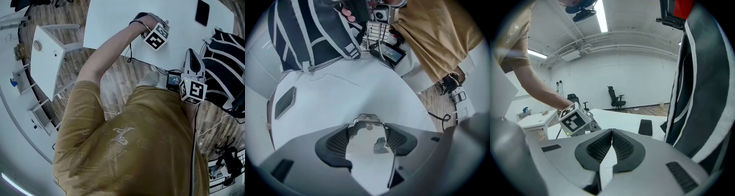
If I'm looking through this camera, how far away is the white table at x=341, y=96?
~13.4 cm
If I drew a straight line from the point at x=384, y=103 to the white table at x=341, y=96, how long would it be?
~10.6 cm
Please tell me whether the point at x=412, y=88 or the point at x=340, y=66 is farther from the camera.
the point at x=412, y=88
Kindly provide the distance between the point at x=366, y=59 and the point at x=372, y=103.
~17.6 cm
Give me the depth of the point at x=408, y=56.
~18.5 cm
The point at x=372, y=103 is it farther from camera than the point at x=366, y=59?
no
